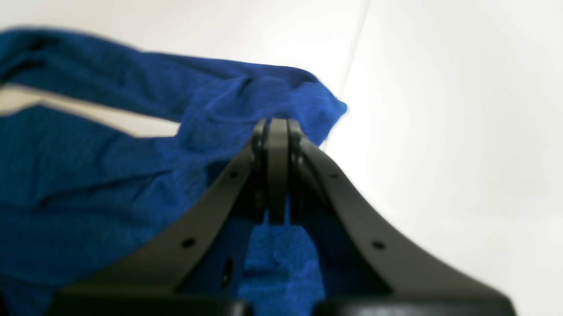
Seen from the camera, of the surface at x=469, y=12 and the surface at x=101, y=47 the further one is the surface at x=469, y=12.
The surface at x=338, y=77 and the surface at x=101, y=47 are 0.190m apart.
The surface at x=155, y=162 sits 0.177m from the camera.
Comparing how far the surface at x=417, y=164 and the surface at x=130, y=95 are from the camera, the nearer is the surface at x=130, y=95.
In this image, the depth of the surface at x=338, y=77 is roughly 0.204m.
